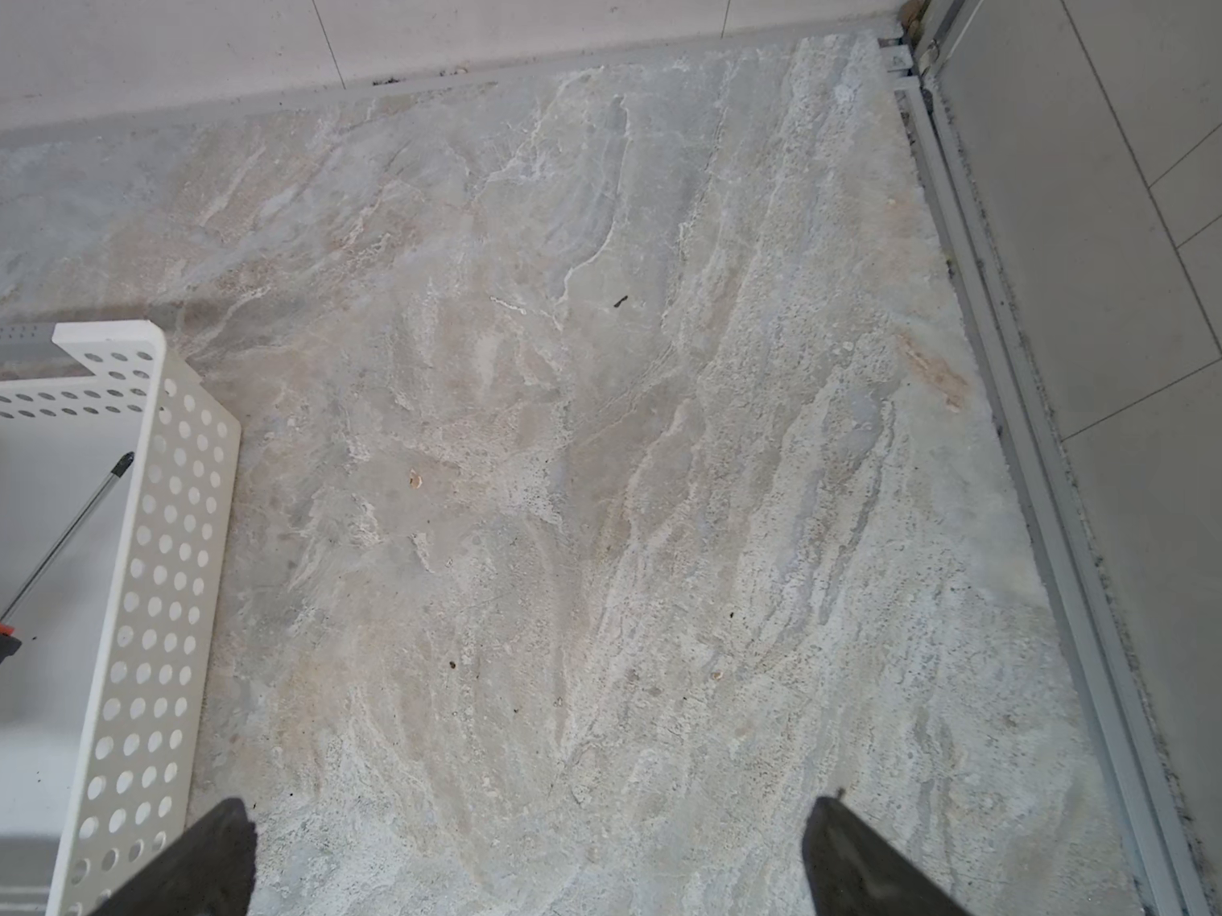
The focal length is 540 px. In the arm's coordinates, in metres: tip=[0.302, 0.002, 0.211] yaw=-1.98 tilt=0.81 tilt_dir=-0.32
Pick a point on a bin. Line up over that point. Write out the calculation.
Bin: at (149, 586)
Going straight down, the gripper lands at: (566, 742)
Offset right in the picture ~ -0.203 m
Offset up in the picture ~ 0.071 m
Picture right, in the arm's axes = (cos(yaw), sin(yaw)) = (cos(-1.98), sin(-1.98)) = (-0.398, -0.917)
Picture up, in the arm's axes = (-sin(yaw), cos(yaw)) = (0.917, -0.398)
Move = offset right * picture right + offset up * picture up = -0.203 * (-0.398, -0.917) + 0.071 * (0.917, -0.398) = (0.146, 0.158) m
New position = tip + move = (0.302, 0.002) + (0.146, 0.158) = (0.448, 0.160) m
Length of the move = sqrt(0.146**2 + 0.158**2) = 0.215 m
Already lined up (within 0.02 m)? 0.215 >= 0.02, so no
